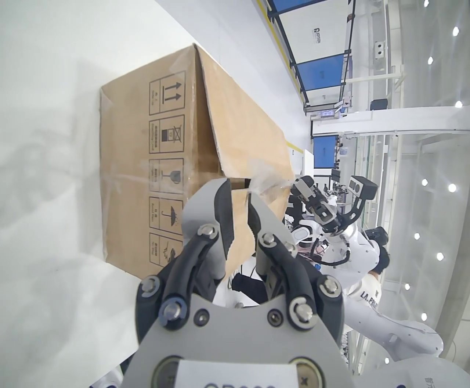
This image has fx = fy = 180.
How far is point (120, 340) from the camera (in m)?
0.264
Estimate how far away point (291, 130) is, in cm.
391.4
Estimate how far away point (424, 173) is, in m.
6.443
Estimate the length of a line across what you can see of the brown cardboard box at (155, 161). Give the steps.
Physical size ≈ 23.3 cm
Edge pixels: (102, 199), (248, 96)
Size in the image = √((248 − 102)² + (199 − 96)²) = 179 px
